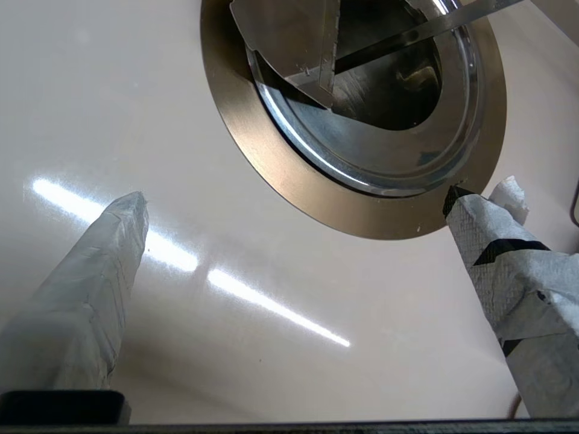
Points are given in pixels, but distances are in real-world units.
The vector from pixel 418,340 to pixel 253,141 has a length of 193 millimeters.
The vector from pixel 119,131 to pixel 302,375 has a length of 197 millimeters.
The vector from pixel 283,233 to pixel 437,302 has a length of 139 millimeters.
